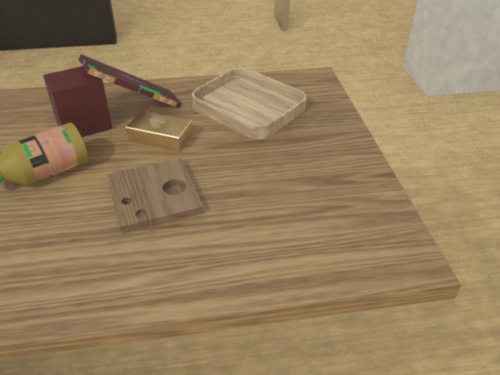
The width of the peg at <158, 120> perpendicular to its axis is 2.5 centimetres.
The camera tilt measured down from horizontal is 41 degrees.
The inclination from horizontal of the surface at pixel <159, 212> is 1 degree.
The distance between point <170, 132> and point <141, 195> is 13.2 centimetres.
